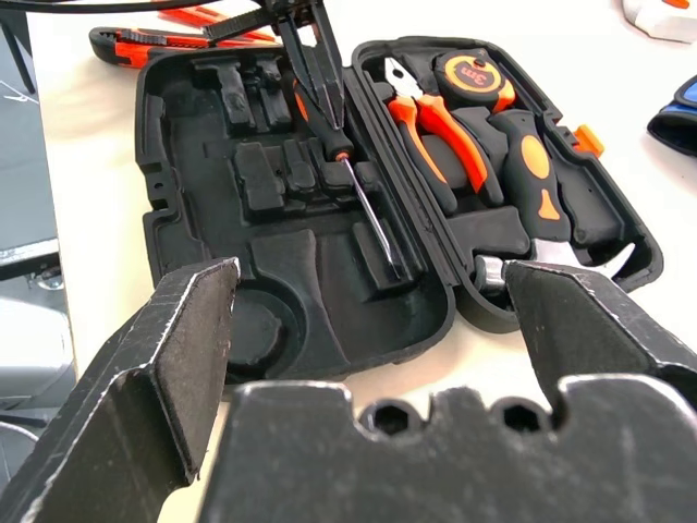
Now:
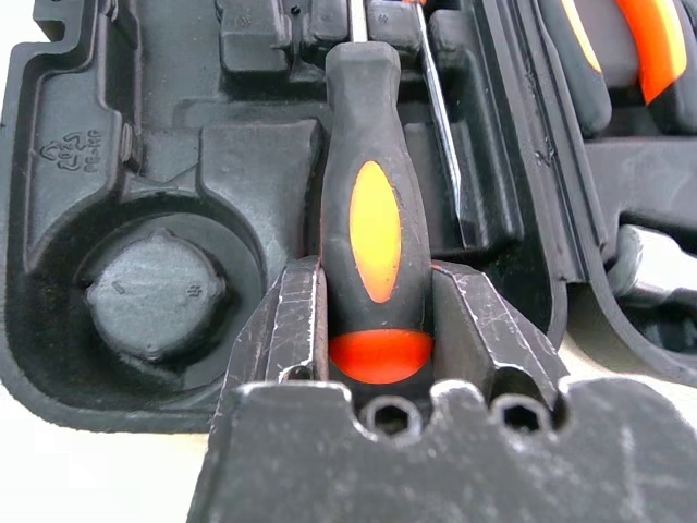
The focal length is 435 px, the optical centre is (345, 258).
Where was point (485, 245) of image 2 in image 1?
[410, 279]
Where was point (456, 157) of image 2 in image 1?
[384, 235]
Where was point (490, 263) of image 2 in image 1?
[415, 287]
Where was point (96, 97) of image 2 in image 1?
[187, 235]
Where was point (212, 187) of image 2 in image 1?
[264, 271]
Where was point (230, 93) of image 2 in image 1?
[251, 221]
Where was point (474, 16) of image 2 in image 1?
[377, 163]
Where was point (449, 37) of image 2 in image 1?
[366, 176]
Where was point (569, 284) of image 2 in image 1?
[453, 287]
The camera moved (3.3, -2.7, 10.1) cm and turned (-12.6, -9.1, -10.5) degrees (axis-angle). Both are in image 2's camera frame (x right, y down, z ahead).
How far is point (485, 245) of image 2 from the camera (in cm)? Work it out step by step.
Same point in image 1: (410, 279)
Lens distortion: small
With the camera's turn undone = (410, 279) rotated by (12.6, 9.1, 10.5) degrees = (488, 201)
Disparity in y = 201 - 245 = -44 px
Pixels from centre = 201 - 258 = -57 px
Depth = (focal length * move down - pixels from centre * move ahead) / disparity = (435 * (-2.7) - (-57) * 10.1) / (-44) = (-1174.5 - (-575.7)) / (-44) = -598.8 / (-44) = 13.6 cm
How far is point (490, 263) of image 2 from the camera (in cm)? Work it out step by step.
Same point in image 1: (415, 287)
Lens distortion: small
With the camera's turn undone = (415, 287) rotated by (12.6, 9.1, 10.5) degrees = (491, 210)
Disparity in y = 210 - 263 = -53 px
Pixels from centre = 210 - 258 = -48 px
Depth = (focal length * move down - pixels from centre * move ahead) / disparity = (435 * (-2.7) - (-48) * 10.1) / (-53) = (-1174.5 - (-484.8)) / (-53) = -689.7 / (-53) = 13.0 cm
